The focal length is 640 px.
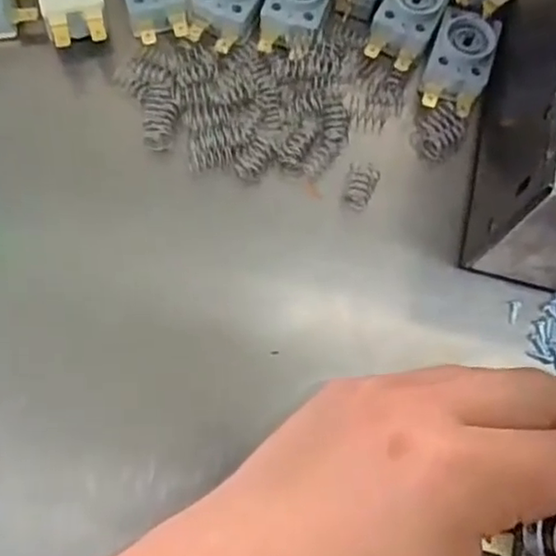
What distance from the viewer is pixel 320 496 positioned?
0.180 metres

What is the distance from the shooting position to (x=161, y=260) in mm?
379

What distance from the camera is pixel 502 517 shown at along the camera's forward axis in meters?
0.167

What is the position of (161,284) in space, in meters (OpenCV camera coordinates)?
(-0.070, 0.004, 0.382)

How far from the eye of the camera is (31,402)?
1.223 ft

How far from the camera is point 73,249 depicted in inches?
14.16

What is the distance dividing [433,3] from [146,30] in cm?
12.9

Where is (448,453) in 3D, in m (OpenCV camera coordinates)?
(0.043, 0.044, 0.165)

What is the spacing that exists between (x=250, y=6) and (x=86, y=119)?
110 mm

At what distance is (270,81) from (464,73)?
0.275ft

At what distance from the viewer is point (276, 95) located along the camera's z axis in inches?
10.97

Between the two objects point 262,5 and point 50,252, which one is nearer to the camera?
point 262,5

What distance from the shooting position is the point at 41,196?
34.5cm

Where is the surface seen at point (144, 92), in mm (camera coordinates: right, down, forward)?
(-58, -80, 274)

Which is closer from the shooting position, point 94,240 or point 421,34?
point 421,34

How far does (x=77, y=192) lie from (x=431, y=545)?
0.264 m

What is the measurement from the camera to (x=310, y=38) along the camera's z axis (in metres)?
0.279

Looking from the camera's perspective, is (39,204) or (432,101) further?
(39,204)

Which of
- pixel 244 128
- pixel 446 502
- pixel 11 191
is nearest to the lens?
pixel 446 502

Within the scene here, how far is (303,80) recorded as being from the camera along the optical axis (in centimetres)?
27.9

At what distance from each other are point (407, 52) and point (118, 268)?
199mm

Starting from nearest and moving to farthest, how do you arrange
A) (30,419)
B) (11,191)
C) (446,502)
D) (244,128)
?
(446,502), (244,128), (11,191), (30,419)

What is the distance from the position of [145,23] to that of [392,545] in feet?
0.760
